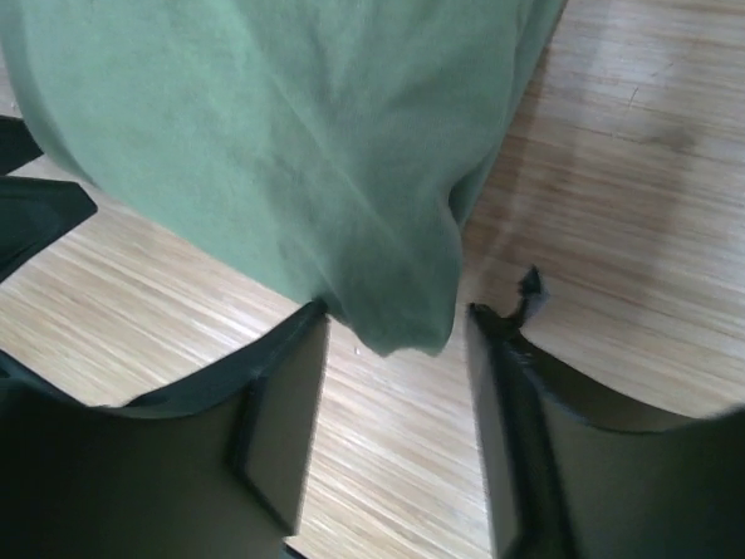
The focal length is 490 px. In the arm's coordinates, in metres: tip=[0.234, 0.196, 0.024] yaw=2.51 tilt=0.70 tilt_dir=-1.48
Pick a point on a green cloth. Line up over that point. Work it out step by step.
Green cloth: at (303, 112)
Going straight down, the gripper lands at: (394, 316)
Gap right in the image ≈ -0.013 m
Gap up in the image ≈ 0.060 m
Image right, in the arm's axes = (cos(yaw), sin(yaw)) = (cos(2.51), sin(2.51)) = (-0.807, 0.590)
Image up, in the arm's axes = (-sin(yaw), cos(yaw)) = (-0.590, -0.807)
Move = gap right * image right + gap up * image up = -0.013 * (-0.807, 0.590) + 0.060 * (-0.590, -0.807) = (-0.025, -0.056) m
Target = tip + move = (0.234, 0.196) + (-0.025, -0.056) = (0.209, 0.140) m
Distance to move = sqrt((-0.025)^2 + (-0.056)^2) = 0.061 m
Lined up already (within 0.02 m)? 0.061 >= 0.02, so no
